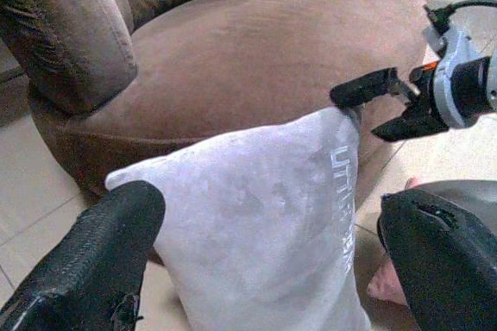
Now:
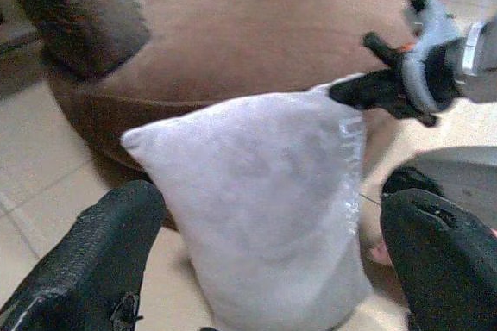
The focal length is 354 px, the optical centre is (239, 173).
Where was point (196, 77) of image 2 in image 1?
[183, 113]
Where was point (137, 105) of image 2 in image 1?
[123, 143]
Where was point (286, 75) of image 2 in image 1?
[275, 110]
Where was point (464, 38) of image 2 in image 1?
moved
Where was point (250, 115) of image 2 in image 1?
[239, 152]
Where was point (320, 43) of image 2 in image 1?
[307, 77]
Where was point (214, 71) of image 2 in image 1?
[202, 107]
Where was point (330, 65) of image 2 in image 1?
[319, 98]
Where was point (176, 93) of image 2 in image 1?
[164, 130]
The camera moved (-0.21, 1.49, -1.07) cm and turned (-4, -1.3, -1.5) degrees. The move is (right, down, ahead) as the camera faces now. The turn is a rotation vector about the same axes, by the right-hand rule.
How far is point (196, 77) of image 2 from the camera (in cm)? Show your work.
Same point in image 1: (183, 113)
Lens distortion: small
With the camera's turn undone = (183, 113) rotated by (4, 1.3, 1.5) degrees = (192, 86)
Shift in y = 86 - 77 = 9 px, too small to triangulate
Estimated depth ≈ 46.4 cm
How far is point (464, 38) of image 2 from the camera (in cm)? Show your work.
Same point in image 1: it moved, so can't triangulate
Estimated depth ≈ 27.9 cm
